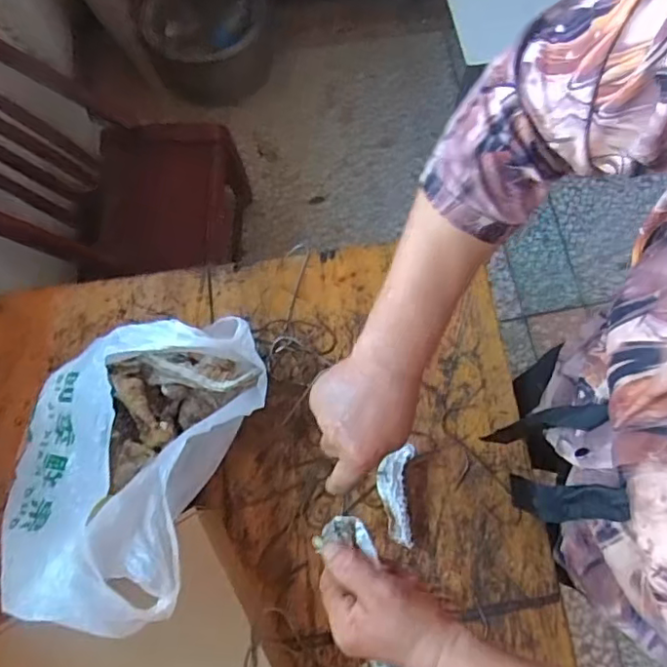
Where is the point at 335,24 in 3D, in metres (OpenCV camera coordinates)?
(0.011, -0.859, 1.567)

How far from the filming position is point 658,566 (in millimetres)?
300

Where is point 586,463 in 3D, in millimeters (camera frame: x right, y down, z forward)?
(186, 95, 418)

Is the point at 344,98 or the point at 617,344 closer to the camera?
the point at 617,344

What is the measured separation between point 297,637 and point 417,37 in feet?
4.922

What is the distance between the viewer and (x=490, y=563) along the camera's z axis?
0.678 m

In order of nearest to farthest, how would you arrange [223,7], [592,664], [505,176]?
[505,176]
[592,664]
[223,7]

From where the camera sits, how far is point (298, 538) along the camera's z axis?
700mm

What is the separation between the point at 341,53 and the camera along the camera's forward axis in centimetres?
157.1

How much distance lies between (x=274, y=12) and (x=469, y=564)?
1446 mm

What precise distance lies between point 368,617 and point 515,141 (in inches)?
13.62

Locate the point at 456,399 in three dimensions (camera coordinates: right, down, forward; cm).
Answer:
(15.7, 8.1, 72.5)

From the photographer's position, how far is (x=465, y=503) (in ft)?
2.281

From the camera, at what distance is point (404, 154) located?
1.541m

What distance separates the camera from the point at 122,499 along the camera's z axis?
0.571 metres

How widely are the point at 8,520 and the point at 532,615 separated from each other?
1.813 ft

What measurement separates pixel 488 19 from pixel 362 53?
36.6cm

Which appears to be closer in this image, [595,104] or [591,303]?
[595,104]

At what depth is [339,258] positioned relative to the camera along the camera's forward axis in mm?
792

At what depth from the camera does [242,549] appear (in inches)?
27.30

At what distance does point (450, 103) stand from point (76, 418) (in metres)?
1.350

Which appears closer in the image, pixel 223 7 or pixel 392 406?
pixel 392 406

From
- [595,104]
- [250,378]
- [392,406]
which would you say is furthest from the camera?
[250,378]
